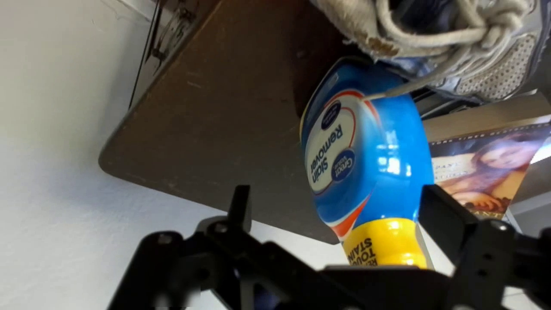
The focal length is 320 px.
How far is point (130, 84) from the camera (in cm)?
82.1
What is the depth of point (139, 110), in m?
0.31
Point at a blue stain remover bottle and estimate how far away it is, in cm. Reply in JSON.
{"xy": [374, 159], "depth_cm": 21.5}
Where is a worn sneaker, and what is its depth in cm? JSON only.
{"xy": [452, 47], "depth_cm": 16.4}
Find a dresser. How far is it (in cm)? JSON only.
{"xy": [206, 134], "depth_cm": 35.4}
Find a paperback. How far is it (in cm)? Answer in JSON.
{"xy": [495, 168], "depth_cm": 35.0}
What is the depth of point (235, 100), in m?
0.32
